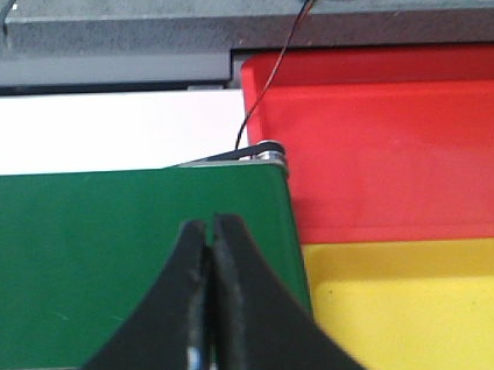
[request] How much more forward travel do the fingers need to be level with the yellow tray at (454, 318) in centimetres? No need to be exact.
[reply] Approx. 22cm.
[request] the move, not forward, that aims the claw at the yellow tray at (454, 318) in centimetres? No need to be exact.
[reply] Right 16cm, then down 20cm.
